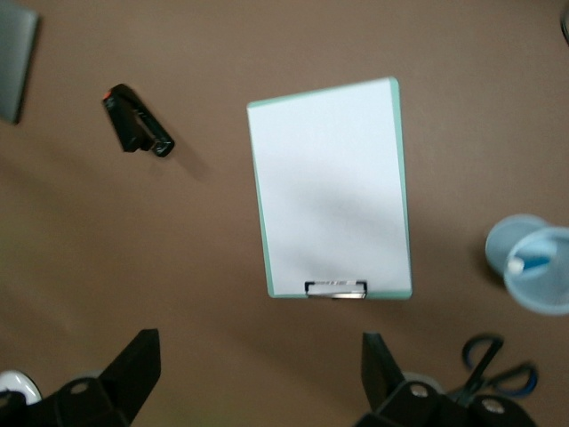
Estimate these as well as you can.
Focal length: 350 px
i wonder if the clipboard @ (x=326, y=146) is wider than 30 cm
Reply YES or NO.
NO
